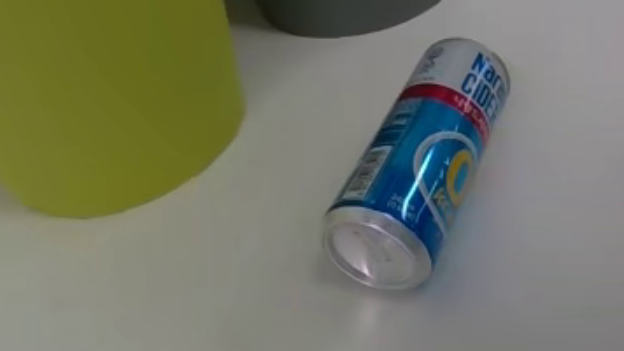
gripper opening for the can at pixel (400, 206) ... 5.0 centimetres
